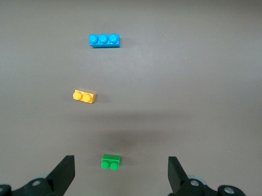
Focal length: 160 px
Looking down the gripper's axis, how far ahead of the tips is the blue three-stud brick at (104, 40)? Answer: 35 centimetres
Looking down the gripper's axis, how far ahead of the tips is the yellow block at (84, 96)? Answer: 36 centimetres
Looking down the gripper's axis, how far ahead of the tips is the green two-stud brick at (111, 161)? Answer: 37 centimetres
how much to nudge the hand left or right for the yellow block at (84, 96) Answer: 15 centimetres left
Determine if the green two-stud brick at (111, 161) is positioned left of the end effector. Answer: Yes
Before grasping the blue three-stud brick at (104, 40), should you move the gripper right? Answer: No
